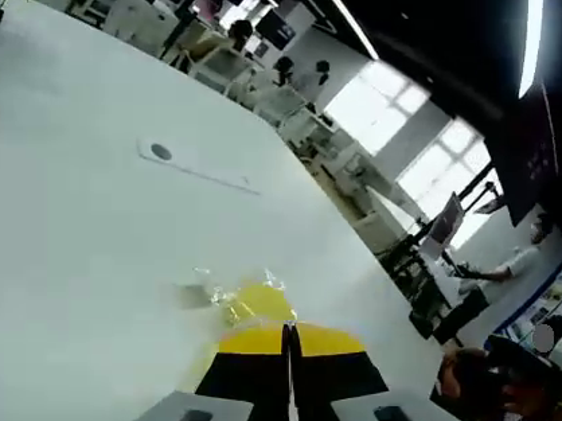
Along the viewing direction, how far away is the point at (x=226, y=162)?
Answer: ~614 millimeters
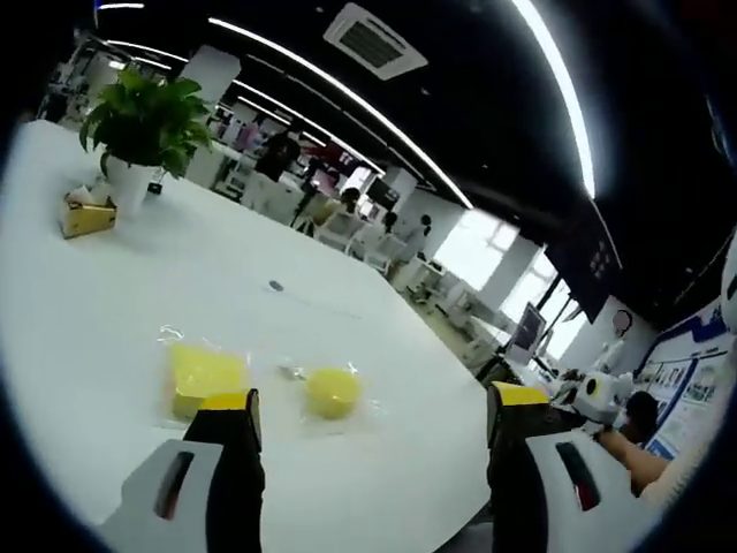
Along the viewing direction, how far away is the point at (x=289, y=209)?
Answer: ~3063 millimeters
